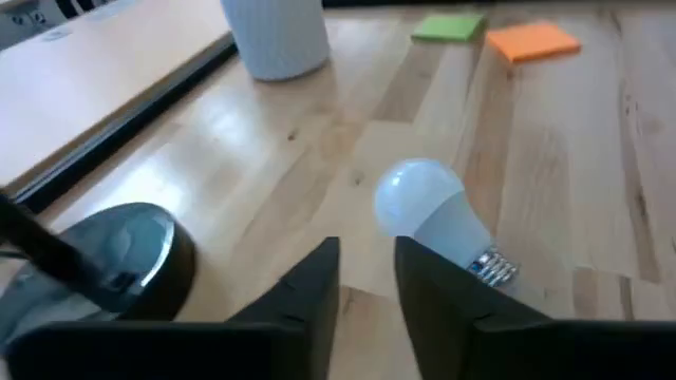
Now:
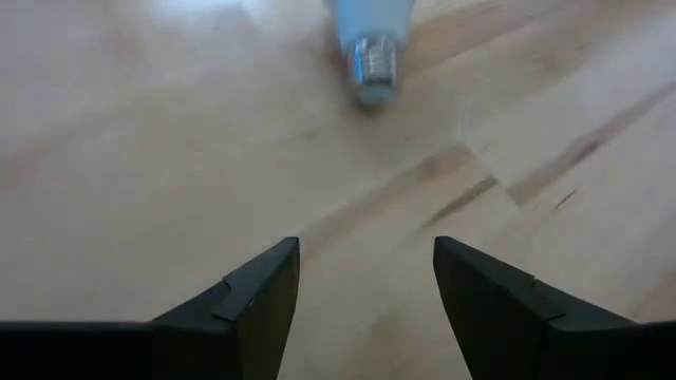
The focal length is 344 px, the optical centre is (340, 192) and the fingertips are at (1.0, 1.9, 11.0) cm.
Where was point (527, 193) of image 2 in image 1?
[652, 270]
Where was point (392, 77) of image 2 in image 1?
[512, 272]
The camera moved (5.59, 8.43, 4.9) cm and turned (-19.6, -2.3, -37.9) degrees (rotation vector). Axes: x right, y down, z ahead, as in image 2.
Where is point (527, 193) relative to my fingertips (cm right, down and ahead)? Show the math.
In image 1: (652, 270)
Lens distortion: small
With the camera's turn undone = (652, 270) rotated by (19.6, 2.3, 37.9) degrees = (571, 326)
Disparity in y = 326 - 193 = 133 px
Pixels from centre = 326 - 192 = 134 px
Depth = (focal length * move down - pixels from centre * move ahead) / disparity = (344 * 8.43 - 134 * 4.9) / 133 = (2899.92 - 656.6) / 133 = 2243.32 / 133 = 16.9 cm
Right of the camera ≈ 9.4 cm
Down from the camera ≈ 0.0 cm
From the fingertips = (right, down, depth) - fingertips = (9.4, 0.0, 16.9) - (1.0, 1.9, 11.0) = (8.4, -1.9, 5.9) cm
If I closed now, would that point be between the fingertips? no
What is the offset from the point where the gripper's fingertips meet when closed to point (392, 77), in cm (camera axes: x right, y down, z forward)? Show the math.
In image 1: (512, 272)
Lens distortion: small
With the camera's turn undone = (512, 272) rotated by (19.6, 2.3, 37.9) degrees = (471, 250)
Disparity in y = 250 - 77 = 173 px
Pixels from centre = 250 - 192 = 58 px
Depth = (focal length * move down - pixels from centre * move ahead) / disparity = (344 * 8.43 - 58 * 4.9) / 173 = (2899.92 - 284.2) / 173 = 2615.72 / 173 = 15.1 cm
Right of the camera = (x - centre x) * depth / focal length = (392 - 340) * 15.1 / 344 = 2.3 cm
Down from the camera = (y - centre y) * depth / focal length = (77 - 192) * 15.1 / 344 = -5.0 cm
From the fingertips = (right, down, depth) - fingertips = (2.3, -5.0, 15.1) - (1.0, 1.9, 11.0) = (1.3, -6.9, 4.1) cm
If I closed now, would that point be between the fingertips? no
